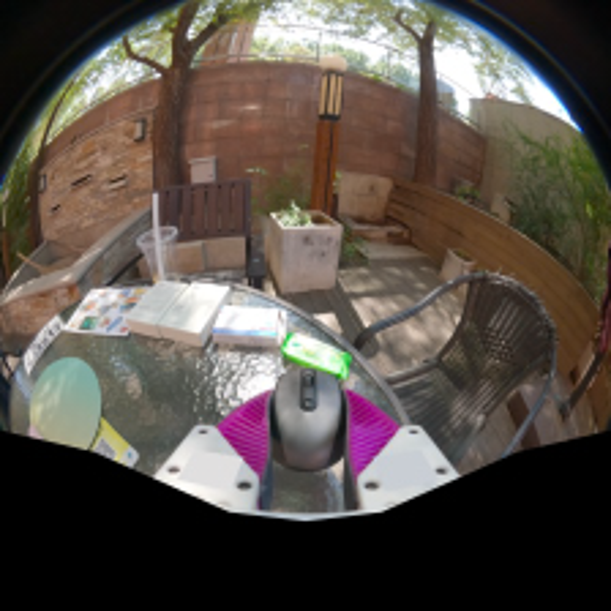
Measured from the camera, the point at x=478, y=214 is 1.81 meters away.
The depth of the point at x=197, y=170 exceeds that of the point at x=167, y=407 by 2.15 meters.
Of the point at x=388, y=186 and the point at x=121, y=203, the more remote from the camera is the point at x=388, y=186.
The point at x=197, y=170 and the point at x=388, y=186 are 2.66 meters apart.
